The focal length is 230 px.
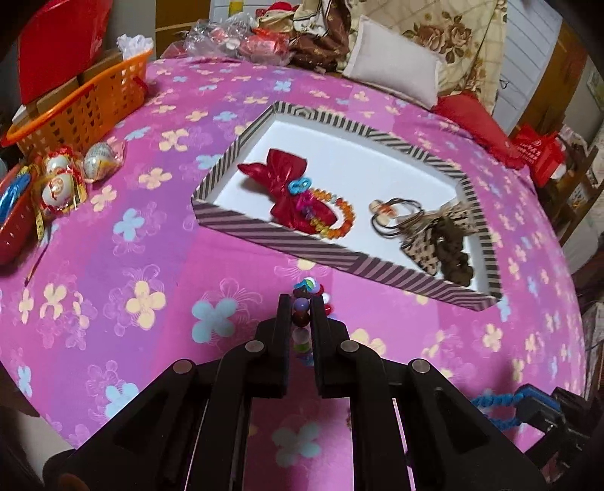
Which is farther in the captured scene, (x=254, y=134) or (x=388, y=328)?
(x=254, y=134)

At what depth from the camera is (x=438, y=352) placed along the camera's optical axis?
0.578 ft

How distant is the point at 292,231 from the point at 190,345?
117mm

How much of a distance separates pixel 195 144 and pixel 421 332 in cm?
34.4

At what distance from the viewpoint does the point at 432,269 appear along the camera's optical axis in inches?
8.53

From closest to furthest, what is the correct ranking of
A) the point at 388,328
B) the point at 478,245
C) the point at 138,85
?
the point at 388,328 → the point at 478,245 → the point at 138,85

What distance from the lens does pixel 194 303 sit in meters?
0.168

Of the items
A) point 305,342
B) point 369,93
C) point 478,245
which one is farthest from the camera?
point 369,93

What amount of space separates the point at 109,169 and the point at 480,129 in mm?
1004

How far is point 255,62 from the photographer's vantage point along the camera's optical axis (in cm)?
59.7

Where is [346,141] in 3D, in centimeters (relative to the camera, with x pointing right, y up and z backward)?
(7.2, 16.2, -32.3)

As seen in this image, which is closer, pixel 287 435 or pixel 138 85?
pixel 287 435

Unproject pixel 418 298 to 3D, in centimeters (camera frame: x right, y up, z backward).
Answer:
(11.9, -5.0, -20.5)

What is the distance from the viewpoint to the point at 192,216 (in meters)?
0.212

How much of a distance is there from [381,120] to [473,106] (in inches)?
26.54

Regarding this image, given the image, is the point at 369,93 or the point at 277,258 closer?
the point at 277,258

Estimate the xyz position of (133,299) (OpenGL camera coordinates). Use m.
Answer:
(-0.139, -0.044, -0.157)

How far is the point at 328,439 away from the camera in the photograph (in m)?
0.127

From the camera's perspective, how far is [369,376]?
0.204ft

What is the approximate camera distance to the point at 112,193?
8.20 inches

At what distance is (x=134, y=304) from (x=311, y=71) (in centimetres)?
89.6

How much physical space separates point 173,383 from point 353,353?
2.43 inches

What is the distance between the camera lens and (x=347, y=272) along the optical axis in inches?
8.17
